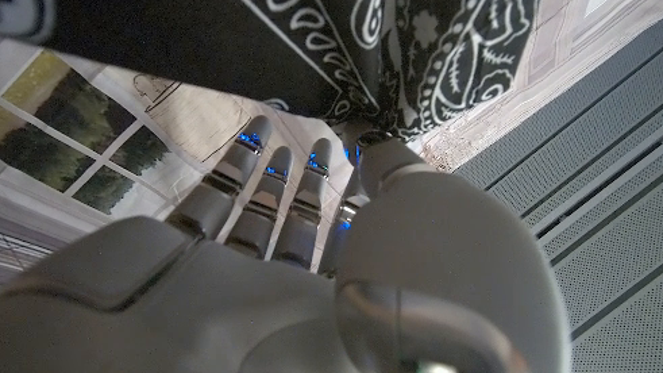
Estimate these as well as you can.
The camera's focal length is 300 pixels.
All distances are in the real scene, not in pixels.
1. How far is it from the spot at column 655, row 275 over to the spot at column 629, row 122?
Roughly 605 millimetres.
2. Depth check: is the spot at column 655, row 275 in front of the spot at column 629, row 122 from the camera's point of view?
Yes.
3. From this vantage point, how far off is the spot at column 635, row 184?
Roughly 1169 millimetres.
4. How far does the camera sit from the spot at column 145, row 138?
Roughly 456 millimetres.
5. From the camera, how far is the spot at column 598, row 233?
Roughly 1153 millimetres.
